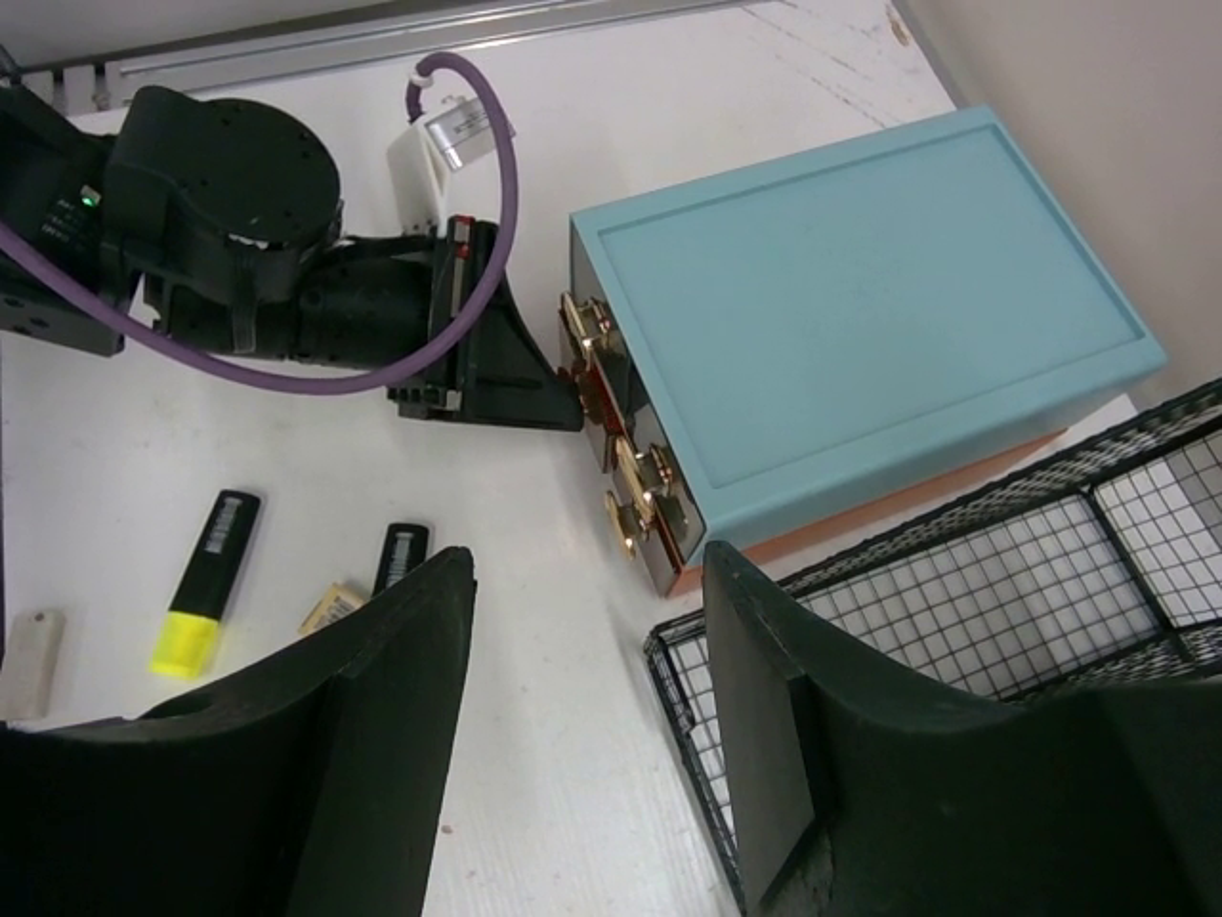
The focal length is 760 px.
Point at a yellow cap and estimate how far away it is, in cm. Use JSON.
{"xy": [188, 635], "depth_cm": 39.6}
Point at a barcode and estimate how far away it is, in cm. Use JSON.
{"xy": [231, 505], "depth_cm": 42.6}
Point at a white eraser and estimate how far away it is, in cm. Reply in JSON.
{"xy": [31, 650], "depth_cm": 39.2}
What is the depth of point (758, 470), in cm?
30.7
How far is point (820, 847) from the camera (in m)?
0.065
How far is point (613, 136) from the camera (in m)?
0.554
